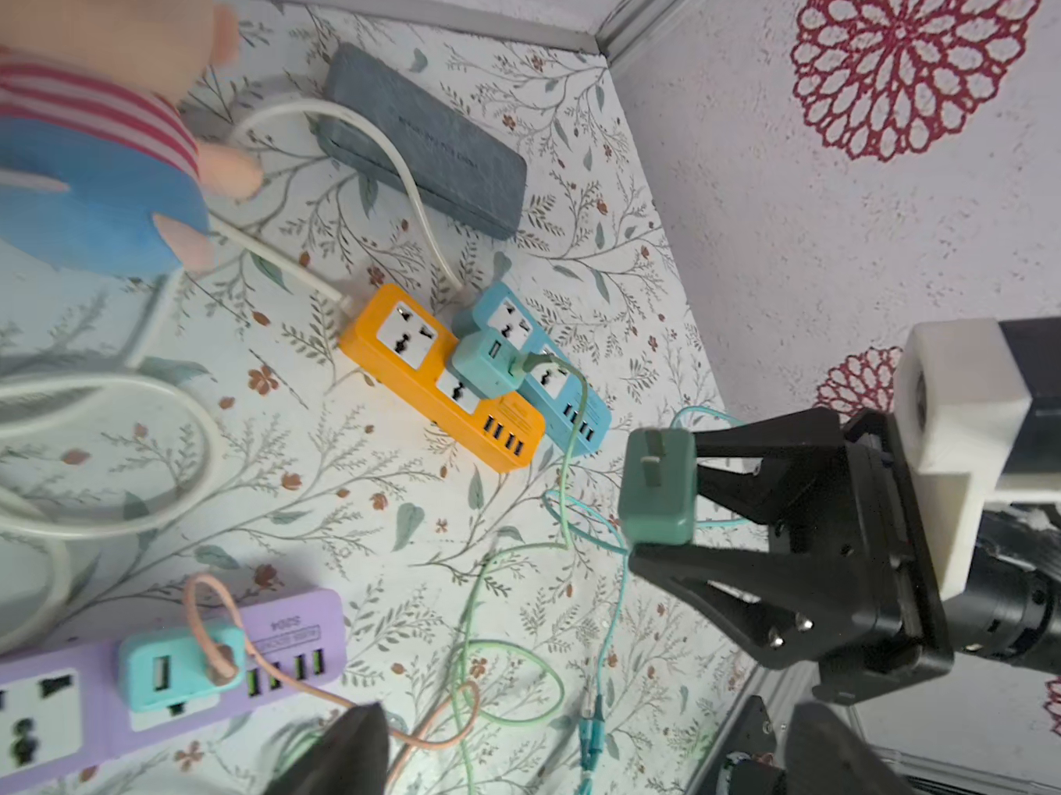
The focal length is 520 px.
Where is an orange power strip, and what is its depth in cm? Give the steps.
Pixel: (395, 339)
Endpoints: (362, 312), (533, 456)
Apparent size = √((533 - 362)² + (456 - 312)²) = 224 px
True size ≈ 15.1 cm
Distance = focal length · true size / apparent size = 520 · 15.1 / 224 = 35.1 cm
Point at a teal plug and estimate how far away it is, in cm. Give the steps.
Pixel: (660, 473)
Endpoints: (657, 430), (657, 543)
Apparent size = 543 - 430 = 113 px
True size ≈ 4.1 cm
Distance = focal length · true size / apparent size = 520 · 4.1 / 113 = 18.9 cm
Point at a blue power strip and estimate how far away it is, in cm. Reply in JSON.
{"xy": [499, 310], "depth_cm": 40.1}
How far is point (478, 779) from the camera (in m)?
0.37
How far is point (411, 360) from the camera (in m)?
0.35
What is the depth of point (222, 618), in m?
0.25
